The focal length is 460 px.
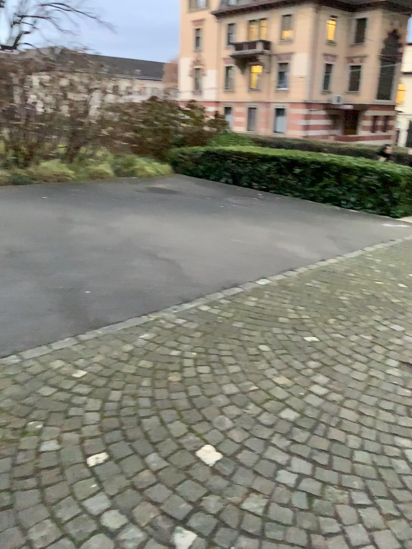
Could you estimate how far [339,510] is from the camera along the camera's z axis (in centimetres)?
184

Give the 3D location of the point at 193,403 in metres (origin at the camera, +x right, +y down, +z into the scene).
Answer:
(-0.07, 0.73, 2.48)

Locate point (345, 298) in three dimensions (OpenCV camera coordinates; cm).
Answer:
(124, 26, 403)

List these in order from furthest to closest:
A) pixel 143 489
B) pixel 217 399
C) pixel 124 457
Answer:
1. pixel 217 399
2. pixel 124 457
3. pixel 143 489

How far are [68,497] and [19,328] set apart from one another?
5.49 ft

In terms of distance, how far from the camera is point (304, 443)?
2.21 m

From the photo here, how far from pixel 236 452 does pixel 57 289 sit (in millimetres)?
2385

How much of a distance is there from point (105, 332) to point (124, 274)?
3.88ft

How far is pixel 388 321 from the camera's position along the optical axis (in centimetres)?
361

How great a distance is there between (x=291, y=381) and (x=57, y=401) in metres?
1.34

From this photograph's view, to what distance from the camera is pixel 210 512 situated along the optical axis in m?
1.82

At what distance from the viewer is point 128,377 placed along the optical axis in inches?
106

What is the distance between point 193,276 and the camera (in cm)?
437

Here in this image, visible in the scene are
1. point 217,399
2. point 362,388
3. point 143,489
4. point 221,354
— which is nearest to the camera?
point 143,489

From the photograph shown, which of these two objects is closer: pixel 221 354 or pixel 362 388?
pixel 362 388

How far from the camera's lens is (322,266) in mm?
4863

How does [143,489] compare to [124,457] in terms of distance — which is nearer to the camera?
[143,489]

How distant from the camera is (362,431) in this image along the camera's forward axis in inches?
91.3

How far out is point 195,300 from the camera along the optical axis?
384 centimetres

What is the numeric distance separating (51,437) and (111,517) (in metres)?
0.57

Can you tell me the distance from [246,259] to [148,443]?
3.01 meters

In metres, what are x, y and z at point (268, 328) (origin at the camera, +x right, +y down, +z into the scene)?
(0.47, 0.44, 3.40)
